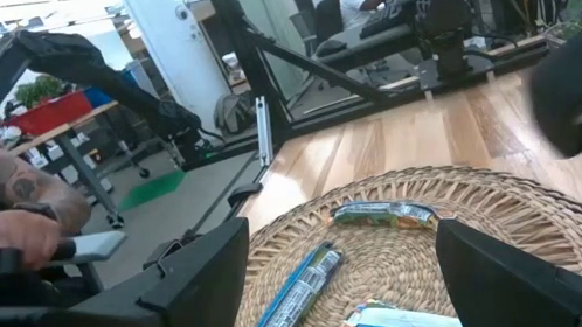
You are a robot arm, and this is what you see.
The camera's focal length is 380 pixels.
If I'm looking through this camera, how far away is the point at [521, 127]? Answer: 46.4 centimetres
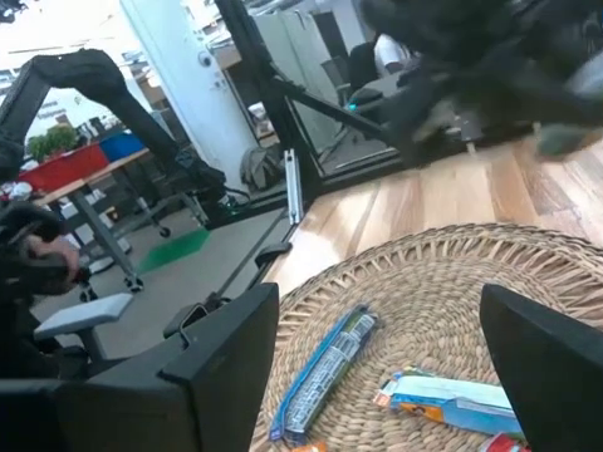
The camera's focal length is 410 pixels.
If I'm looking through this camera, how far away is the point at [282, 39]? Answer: 357.2 centimetres
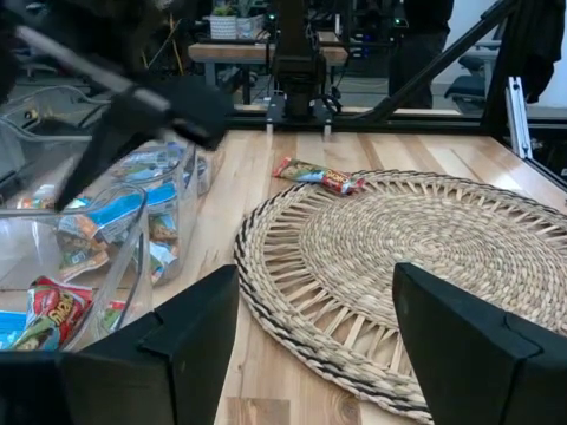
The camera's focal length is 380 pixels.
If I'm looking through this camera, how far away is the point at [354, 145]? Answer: 65.5 centimetres
